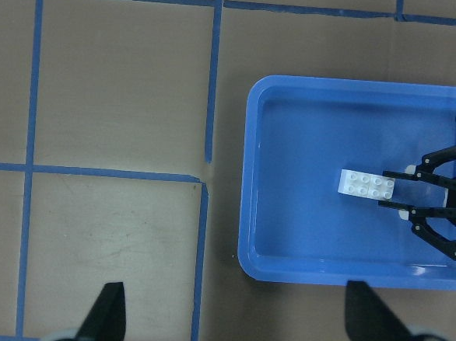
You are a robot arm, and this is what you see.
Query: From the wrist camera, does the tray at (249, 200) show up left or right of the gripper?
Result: right
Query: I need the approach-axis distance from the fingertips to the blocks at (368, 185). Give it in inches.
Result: 12.5
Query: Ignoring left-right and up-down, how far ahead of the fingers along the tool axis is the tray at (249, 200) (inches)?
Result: 11.9
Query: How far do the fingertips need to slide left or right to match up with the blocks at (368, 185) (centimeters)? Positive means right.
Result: 19.6
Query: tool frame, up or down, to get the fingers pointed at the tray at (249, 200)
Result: down
